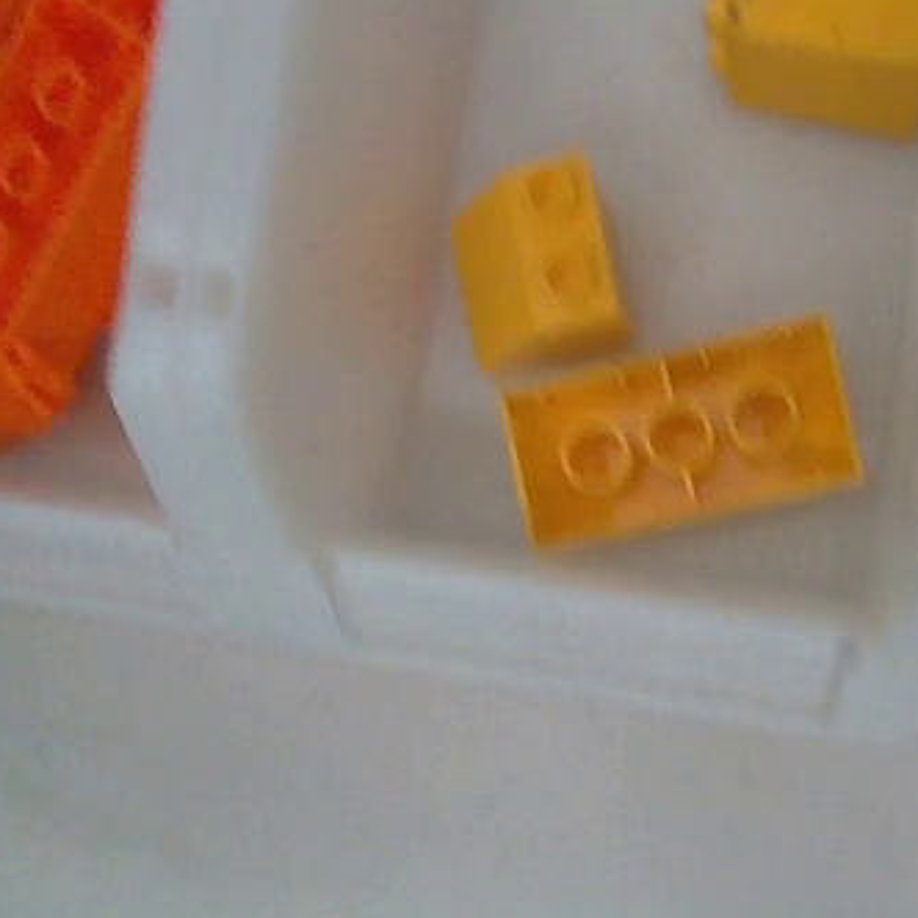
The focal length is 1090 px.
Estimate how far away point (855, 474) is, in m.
0.20
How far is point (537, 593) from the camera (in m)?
0.19
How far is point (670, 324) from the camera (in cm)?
22.9
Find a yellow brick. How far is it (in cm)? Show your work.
Pixel: (532, 244)
Endpoints: (514, 171), (557, 357)
Size in the image = √((557 − 514)² + (357 − 171)²) = 191 px
Actual size ≈ 3.4 cm
Distance = focal length × actual size ÷ size in the image = 1090 × 3.4 ÷ 191 = 19.4 cm
